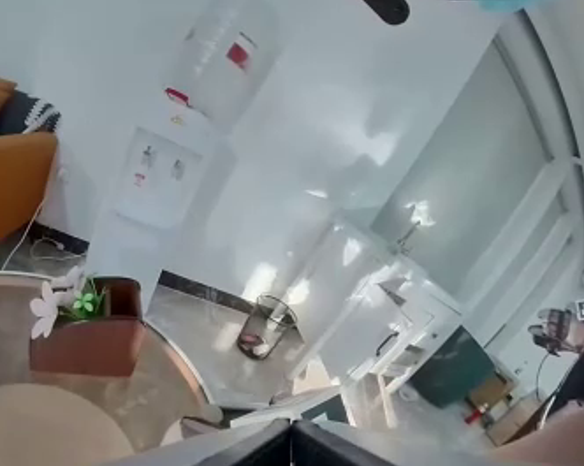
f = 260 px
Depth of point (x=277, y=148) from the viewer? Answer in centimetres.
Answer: Roughly 128.9cm.
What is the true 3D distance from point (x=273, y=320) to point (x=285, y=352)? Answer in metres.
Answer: Roughly 0.208m.
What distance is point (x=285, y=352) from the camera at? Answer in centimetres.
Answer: Roughly 142.8cm.
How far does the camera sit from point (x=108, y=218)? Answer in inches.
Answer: Roughly 34.2in.
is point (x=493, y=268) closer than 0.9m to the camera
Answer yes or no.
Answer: No.
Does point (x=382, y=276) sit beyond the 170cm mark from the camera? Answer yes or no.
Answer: No.
